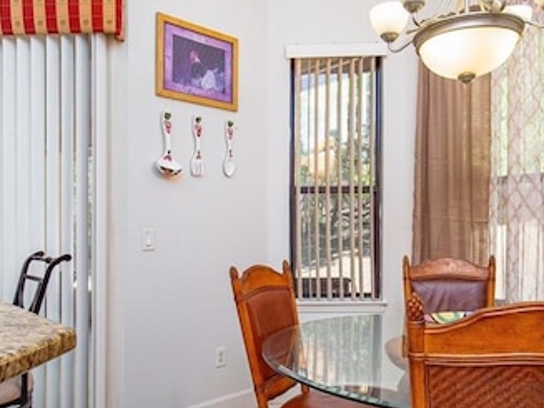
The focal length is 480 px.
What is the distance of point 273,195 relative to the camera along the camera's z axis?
10.6 ft

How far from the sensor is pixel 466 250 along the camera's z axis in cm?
293

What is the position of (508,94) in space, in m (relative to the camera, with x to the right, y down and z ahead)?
(1.40, -0.65, 2.80)

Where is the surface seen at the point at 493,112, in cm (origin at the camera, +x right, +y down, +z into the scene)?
(135, -56, 288)

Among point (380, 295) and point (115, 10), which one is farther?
point (380, 295)

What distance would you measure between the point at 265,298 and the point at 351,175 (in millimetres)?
1587

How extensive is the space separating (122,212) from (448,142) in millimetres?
2018

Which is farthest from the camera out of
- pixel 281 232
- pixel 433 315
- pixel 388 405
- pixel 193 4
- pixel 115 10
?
pixel 281 232

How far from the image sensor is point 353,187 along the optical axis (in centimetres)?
332

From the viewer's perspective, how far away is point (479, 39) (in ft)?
5.17

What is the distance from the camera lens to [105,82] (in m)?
2.42

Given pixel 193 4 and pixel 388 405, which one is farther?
pixel 193 4

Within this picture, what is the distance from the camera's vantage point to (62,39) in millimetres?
2436

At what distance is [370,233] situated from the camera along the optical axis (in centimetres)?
334

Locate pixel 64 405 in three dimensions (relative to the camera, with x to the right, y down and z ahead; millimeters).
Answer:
(-1029, 999, 2385)

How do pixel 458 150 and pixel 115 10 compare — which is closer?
pixel 115 10

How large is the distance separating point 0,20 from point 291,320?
1.99 meters

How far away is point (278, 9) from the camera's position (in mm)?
3289

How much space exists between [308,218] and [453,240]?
3.13 ft

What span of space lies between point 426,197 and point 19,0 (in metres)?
2.56

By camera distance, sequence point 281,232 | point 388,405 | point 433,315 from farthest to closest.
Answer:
point 281,232 > point 433,315 > point 388,405

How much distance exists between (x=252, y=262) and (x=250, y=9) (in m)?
1.65

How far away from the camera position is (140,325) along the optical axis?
98.1 inches
